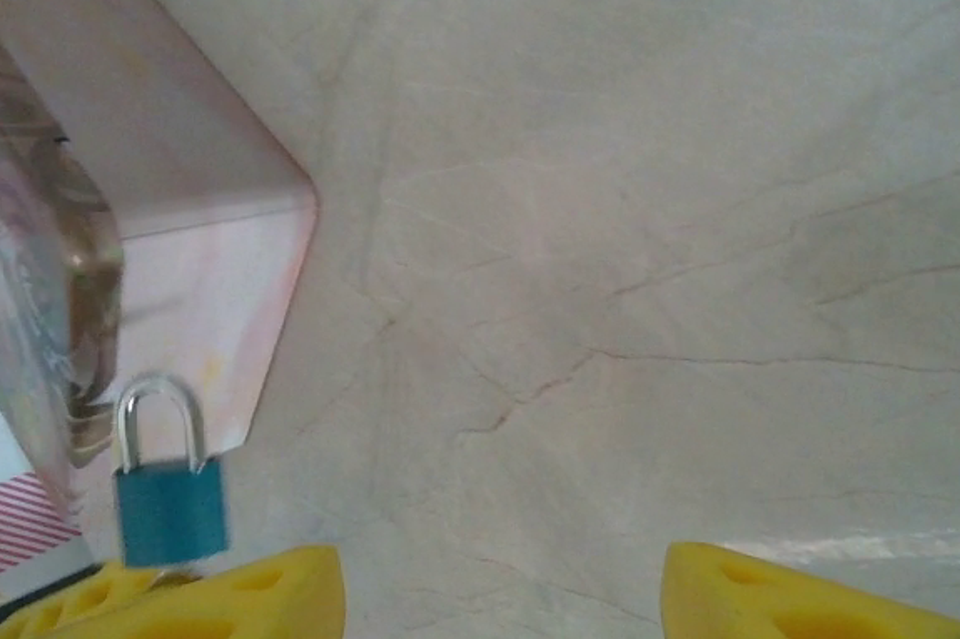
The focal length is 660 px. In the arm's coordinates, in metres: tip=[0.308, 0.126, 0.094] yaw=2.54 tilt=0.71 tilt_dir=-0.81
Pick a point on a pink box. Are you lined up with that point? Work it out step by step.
Pink box: at (164, 147)
Going straight down, the gripper lands at: (731, 388)
Gap right in the picture ≈ -0.175 m
Gap up in the picture ≈ 0.053 m
Picture right, in the arm's axes = (cos(yaw), sin(yaw)) = (cos(2.54), sin(2.54)) = (-0.824, 0.566)
Picture up, in the arm's axes = (-sin(yaw), cos(yaw)) = (-0.566, -0.824)
Move = gap right · picture right + gap up · picture up = -0.175 · (-0.824, 0.566) + 0.053 · (-0.566, -0.824) = (0.114, -0.143) m
Goal = tip + move = (0.308, 0.126) + (0.114, -0.143) = (0.422, -0.017) m
Length of the move = √(0.114² + (-0.143)²) = 0.183 m
Lined up (within 0.02 m)? 0.183 ≥ 0.02, so no
